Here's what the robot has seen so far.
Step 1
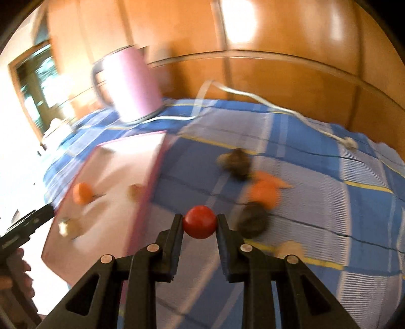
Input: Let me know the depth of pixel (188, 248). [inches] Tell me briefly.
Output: 6.6 inches or so.
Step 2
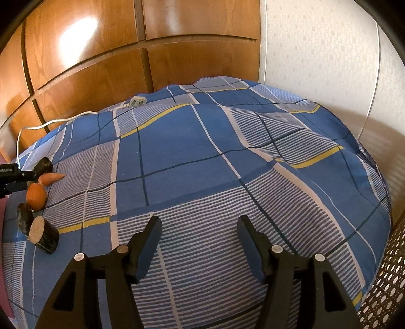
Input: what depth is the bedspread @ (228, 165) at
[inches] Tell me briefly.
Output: Looks like 6.8 inches.
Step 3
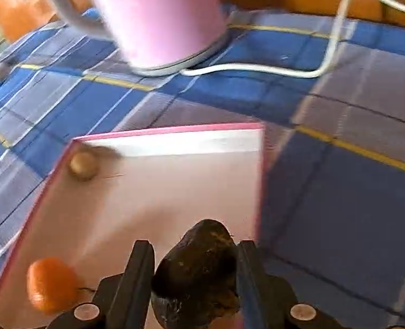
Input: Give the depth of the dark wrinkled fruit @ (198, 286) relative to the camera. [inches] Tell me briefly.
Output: Roughly 4.3 inches from the viewpoint.
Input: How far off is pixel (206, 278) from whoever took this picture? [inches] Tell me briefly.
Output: Estimated at 4.4 inches.
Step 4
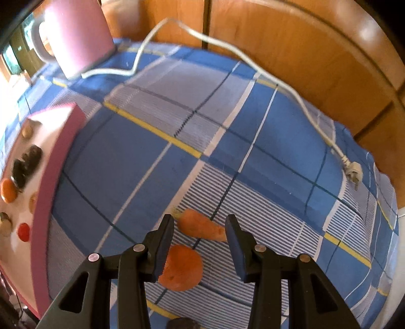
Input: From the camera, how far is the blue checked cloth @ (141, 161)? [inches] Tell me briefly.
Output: Somewhere near 6.1 inches.
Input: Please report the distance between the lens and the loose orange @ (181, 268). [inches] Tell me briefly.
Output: 3.8 inches from the camera.
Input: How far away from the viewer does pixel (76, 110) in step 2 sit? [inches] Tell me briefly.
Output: Depth: 13.1 inches.
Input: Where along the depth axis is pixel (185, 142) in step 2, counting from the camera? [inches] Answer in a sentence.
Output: The depth is 8.2 inches.
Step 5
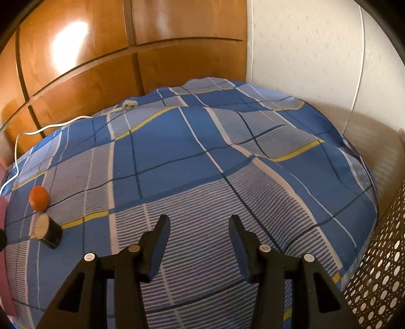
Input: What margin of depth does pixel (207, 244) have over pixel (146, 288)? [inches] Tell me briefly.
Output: Around 1.1 inches deeper.
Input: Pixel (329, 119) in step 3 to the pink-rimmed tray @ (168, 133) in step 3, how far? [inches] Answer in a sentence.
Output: The distance is about 5.5 inches.
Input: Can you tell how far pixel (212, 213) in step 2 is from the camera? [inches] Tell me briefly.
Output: 5.2 inches.
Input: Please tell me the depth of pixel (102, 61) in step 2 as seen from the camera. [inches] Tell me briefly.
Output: 10.8 inches.
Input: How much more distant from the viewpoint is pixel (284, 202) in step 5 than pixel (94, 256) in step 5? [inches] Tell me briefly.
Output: by 2.4 inches
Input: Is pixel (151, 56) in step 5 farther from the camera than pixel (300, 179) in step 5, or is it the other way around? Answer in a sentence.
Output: The farther one is pixel (151, 56) in step 5.
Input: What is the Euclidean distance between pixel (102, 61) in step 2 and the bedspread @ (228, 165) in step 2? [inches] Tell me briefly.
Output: 17.3 inches or so.
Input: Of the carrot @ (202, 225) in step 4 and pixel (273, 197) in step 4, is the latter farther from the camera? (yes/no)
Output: yes
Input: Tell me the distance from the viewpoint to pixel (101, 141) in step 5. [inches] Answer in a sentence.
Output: I'd say 9.8 inches.
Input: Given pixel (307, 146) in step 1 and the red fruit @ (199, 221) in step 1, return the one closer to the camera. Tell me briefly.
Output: Should be the red fruit @ (199, 221) in step 1.
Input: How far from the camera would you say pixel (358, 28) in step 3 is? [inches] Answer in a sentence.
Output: Its depth is about 13.7 inches.
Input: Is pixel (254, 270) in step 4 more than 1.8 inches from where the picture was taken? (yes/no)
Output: yes
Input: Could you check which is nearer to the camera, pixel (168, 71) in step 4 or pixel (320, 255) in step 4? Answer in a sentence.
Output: Pixel (320, 255) in step 4 is closer to the camera.
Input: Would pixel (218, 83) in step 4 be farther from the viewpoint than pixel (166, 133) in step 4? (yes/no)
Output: yes
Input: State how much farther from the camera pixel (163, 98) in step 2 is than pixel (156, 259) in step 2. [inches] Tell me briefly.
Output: Roughly 9.3 inches farther from the camera.
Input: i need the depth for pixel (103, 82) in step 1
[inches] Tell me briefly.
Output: 25.5 inches from the camera.
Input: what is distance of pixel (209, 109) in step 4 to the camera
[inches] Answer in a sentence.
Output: It's 7.2 inches away.
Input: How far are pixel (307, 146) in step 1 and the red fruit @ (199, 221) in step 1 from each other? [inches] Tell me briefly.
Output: Looks like 10.9 inches.
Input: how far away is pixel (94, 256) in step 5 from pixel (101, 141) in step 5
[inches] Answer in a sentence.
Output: I get 10.0 inches.
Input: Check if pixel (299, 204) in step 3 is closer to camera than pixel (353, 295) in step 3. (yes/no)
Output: no
